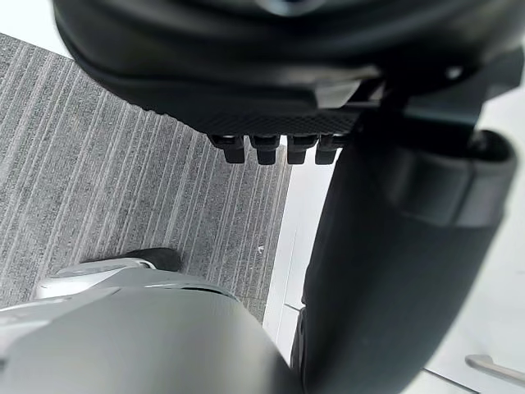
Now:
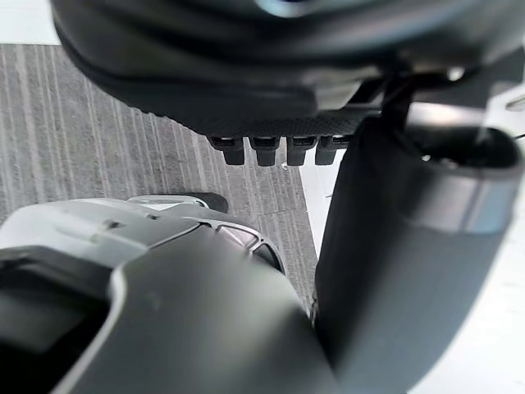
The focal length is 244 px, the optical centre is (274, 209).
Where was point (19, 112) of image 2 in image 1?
[18, 111]
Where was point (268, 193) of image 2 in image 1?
[232, 271]
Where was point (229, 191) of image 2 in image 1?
[190, 256]
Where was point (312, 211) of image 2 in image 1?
[269, 308]
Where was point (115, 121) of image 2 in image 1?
[107, 150]
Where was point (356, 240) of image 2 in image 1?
on the gripper
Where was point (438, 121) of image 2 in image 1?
moved
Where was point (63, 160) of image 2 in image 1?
[35, 170]
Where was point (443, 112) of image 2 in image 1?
moved
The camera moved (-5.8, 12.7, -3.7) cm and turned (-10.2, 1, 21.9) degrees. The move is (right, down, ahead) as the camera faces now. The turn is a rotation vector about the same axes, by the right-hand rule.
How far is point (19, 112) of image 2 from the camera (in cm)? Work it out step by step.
In image 1: (18, 111)
Lens distortion: too large to triangulate
Depth by eye ~ 48.5 cm
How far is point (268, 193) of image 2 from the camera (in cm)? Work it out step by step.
In image 1: (232, 271)
Lens distortion: small
With the camera's turn undone = (232, 271) rotated by (10.2, -1, -21.9) degrees = (246, 239)
Disparity in y = 239 - 193 = 46 px
Pixels from centre = 239 - 209 = 30 px
Depth = (focal length * move down - pixels from centre * move ahead) / disparity = (244 * 12.7 - 30 * (-3.7)) / 46 = (3098.8 - (-111)) / 46 = 3209.8 / 46 = 69.8 cm
